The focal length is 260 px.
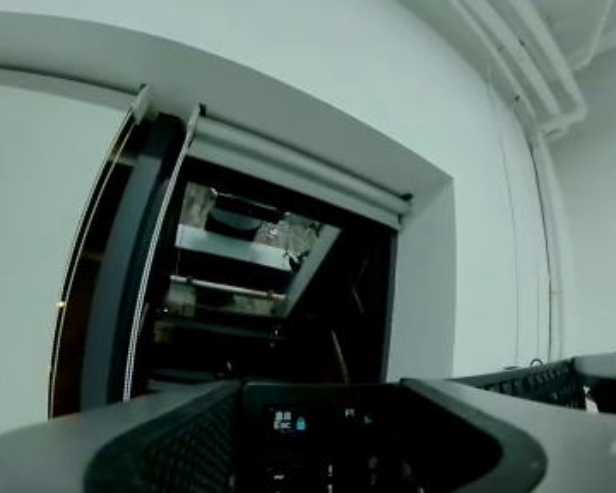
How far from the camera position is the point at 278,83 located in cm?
50.4

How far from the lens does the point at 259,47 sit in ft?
1.625

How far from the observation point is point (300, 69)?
1.745ft

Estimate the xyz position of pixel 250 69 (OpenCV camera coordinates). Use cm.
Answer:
(-12.3, -36.8, 47.6)

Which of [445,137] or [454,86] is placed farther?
[454,86]

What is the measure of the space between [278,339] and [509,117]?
201.3 cm

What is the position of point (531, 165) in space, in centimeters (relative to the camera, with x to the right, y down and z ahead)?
(148.4, -56.5, 133.8)

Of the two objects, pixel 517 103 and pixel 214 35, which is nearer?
pixel 214 35

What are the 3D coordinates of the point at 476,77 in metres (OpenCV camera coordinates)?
(0.956, -0.995, 1.167)

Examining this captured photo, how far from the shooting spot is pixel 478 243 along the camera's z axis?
0.731m

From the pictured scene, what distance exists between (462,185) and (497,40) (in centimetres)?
109.6

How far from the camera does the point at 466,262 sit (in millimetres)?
674

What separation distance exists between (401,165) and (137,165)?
2.308ft

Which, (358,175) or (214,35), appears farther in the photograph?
(358,175)

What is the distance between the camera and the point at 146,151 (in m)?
0.570

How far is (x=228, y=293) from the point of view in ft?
5.580

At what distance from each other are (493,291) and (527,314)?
43.6 cm

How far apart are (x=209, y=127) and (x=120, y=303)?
457 millimetres

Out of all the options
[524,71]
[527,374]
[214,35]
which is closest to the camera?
[527,374]

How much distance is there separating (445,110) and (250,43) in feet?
2.388

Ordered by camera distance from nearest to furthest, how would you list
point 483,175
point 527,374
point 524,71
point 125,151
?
point 527,374 → point 125,151 → point 483,175 → point 524,71

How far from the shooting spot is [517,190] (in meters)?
1.068

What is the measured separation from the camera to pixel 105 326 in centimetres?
46.5
